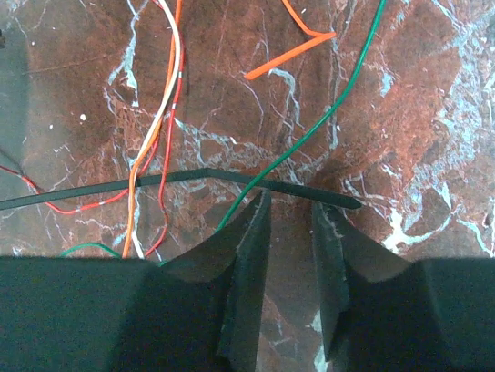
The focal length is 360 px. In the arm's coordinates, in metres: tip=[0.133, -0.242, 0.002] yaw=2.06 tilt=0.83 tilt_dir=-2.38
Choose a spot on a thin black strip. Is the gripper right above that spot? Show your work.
Thin black strip: at (310, 193)
Going straight down, the gripper lands at: (285, 192)
Gap right in the picture ≈ 0.012 m
Gap up in the picture ≈ 0.001 m
Picture right, in the arm's axes = (cos(yaw), sin(yaw)) = (cos(2.06), sin(2.06)) = (-0.470, 0.883)
Picture up, in the arm's axes = (-sin(yaw), cos(yaw)) = (-0.883, -0.470)
Move = gap right * picture right + gap up * picture up = 0.012 * (-0.470, 0.883) + 0.001 * (-0.883, -0.470) = (-0.007, 0.010) m
Goal = tip + move = (0.133, -0.242) + (-0.007, 0.010) = (0.126, -0.232) m
Distance to move = sqrt((-0.007)^2 + 0.010^2) = 0.012 m
Lined up (within 0.02 m)? 0.012 < 0.02, so yes
